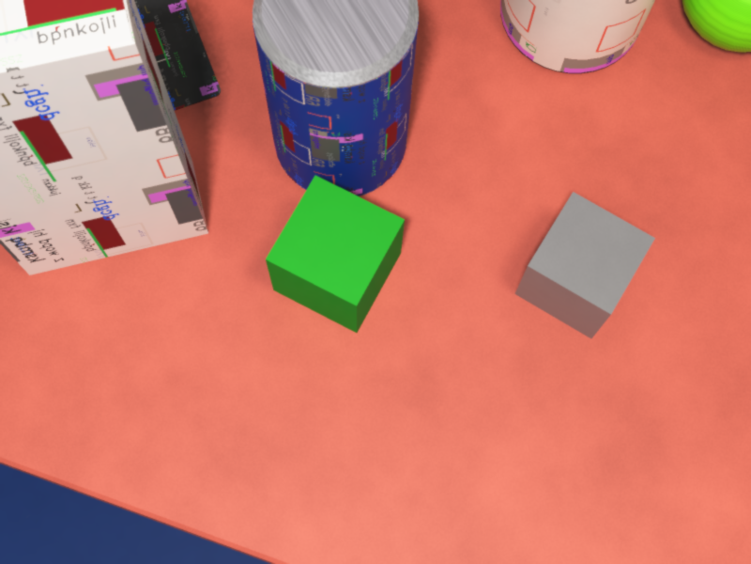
Weighing the spot at (163, 117) against the cube near (335, 253) for camera distance, the nearer is the spot at (163, 117).
The distance between the lens and the can near (338, 86) is 41 cm.
The camera is separated from the spot at (610, 434) by 49 cm.
